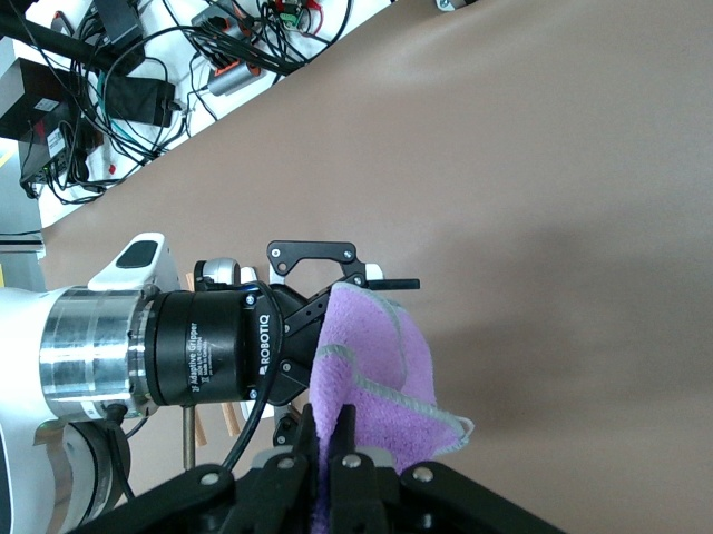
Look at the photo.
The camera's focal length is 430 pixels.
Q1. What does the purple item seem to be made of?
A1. Soft, fluffy fabric

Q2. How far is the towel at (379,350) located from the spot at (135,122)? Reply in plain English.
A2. Around 83.2 centimetres, point to point.

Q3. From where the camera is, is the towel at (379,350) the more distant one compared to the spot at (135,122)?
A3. no

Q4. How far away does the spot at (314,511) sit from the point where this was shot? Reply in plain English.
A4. Roughly 12.1 centimetres.

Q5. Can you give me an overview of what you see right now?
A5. A robot arm with a black Robotiq gripper reaches in from the left, and a purple cloth with pale edging is at its fingers. Another set of black gripper fingers comes up from the bottom edge, also at the cloth. Behind them is a plain brownish surface, with a tangle of black cables and small devices on a white surface at the top left.

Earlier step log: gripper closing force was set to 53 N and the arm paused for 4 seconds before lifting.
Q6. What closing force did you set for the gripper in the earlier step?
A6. The gripper closing force was set to 53 N.

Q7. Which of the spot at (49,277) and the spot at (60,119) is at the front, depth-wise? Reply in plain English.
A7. The spot at (60,119).

